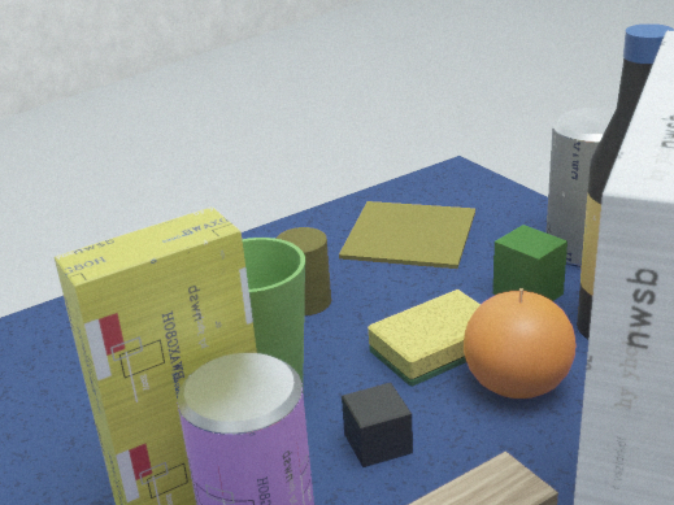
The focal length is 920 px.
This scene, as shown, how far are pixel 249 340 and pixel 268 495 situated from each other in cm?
9.2

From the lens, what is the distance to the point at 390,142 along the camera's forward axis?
2.860m

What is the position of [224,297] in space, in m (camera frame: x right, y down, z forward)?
(-0.062, 0.025, 0.508)

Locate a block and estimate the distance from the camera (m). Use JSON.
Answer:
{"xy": [530, 262], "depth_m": 0.723}

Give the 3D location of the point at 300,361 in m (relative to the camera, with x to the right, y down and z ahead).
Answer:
(-0.025, 0.075, 0.638)

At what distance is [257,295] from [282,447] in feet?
0.437

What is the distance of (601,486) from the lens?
375 mm

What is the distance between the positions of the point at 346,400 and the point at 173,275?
0.173 meters

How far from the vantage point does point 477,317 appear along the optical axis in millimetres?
637

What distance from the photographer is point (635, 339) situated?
1.103 feet

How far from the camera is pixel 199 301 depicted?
0.500m

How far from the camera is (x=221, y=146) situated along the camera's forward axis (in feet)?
9.583

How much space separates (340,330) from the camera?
736 millimetres

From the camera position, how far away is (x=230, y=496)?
479mm
